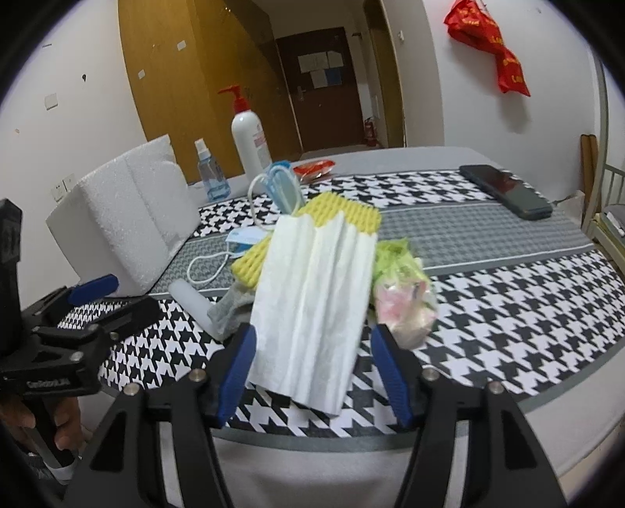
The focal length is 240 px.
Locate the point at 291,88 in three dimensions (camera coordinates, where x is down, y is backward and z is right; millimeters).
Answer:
(-2741, -2942, -336)

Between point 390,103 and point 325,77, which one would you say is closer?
point 390,103

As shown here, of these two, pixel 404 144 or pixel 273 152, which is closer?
pixel 404 144

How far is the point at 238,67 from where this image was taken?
1365 mm

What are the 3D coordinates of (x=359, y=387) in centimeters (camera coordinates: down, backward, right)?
(7.2, -12.6, 2.8)

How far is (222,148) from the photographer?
1286 millimetres

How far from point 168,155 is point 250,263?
25.6 cm

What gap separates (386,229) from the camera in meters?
0.240

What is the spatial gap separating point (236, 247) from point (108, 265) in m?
0.170

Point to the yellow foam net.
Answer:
(340, 213)

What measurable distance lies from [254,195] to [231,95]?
4.954 ft

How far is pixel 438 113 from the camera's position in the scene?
39.41 inches

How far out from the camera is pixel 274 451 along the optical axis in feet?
0.340

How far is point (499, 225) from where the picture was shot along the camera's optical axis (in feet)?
0.676

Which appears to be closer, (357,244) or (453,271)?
(357,244)

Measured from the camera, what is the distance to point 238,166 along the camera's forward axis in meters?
1.448

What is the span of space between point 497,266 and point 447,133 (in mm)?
1240

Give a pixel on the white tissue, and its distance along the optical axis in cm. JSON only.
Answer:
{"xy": [313, 309], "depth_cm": 13.1}

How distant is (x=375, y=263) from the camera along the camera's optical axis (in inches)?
6.17
